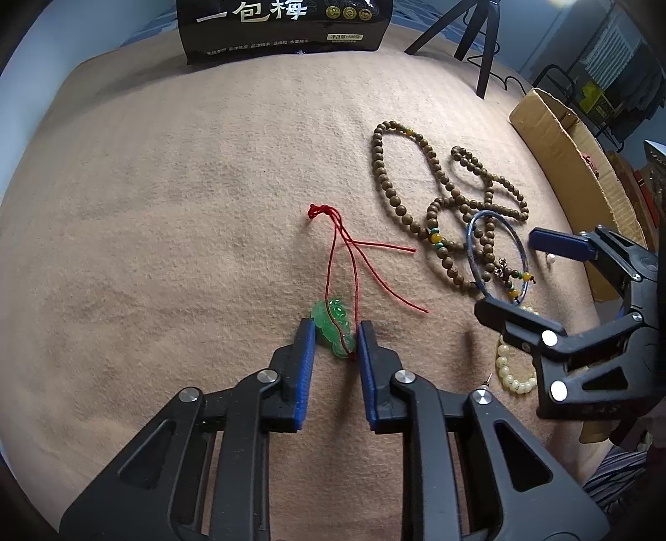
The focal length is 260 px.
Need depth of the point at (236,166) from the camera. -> 146 mm
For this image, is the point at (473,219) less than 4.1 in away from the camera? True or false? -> false
